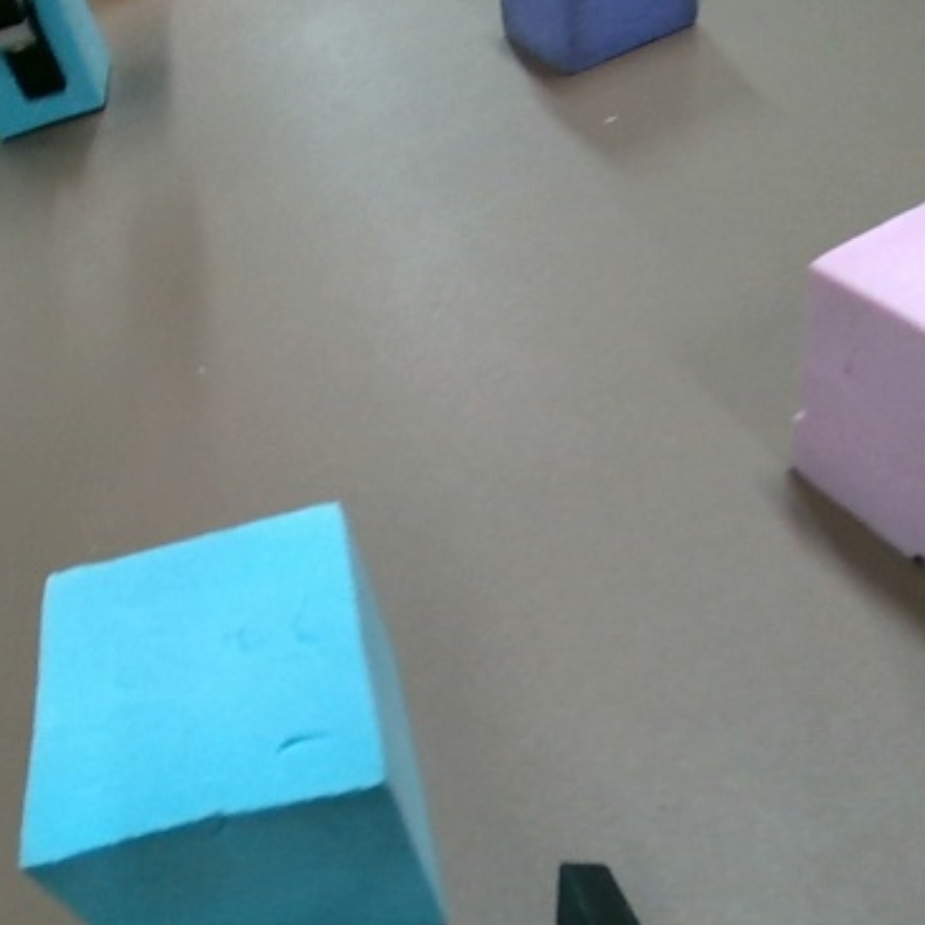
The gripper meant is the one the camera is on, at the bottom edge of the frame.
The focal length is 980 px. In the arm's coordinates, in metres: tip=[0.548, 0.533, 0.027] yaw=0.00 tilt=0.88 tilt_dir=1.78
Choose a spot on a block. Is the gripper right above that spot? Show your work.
Block: pixel (226, 807)
Spot straight below the gripper: (278, 883)
Error right in the image ≈ -0.002 m
Error up in the image ≈ 0.004 m
Image right, in the arm's axes = (cos(yaw), sin(yaw)) = (cos(0.00), sin(0.00)) = (1.000, 0.000)
Image up, in the arm's axes = (-sin(yaw), cos(yaw)) = (0.000, 1.000)
Move = error right × image right + error up × image up = -0.002 × (1.000, 0.000) + 0.004 × (0.000, 1.000) = (-0.002, 0.004) m
Goal = tip + move = (0.548, 0.533) + (-0.002, 0.004) = (0.546, 0.537) m
Length of the move = √((-0.002)² + 0.004²) = 0.004 m
Lined up (within 0.02 m)? 0.004 < 0.02, so yes
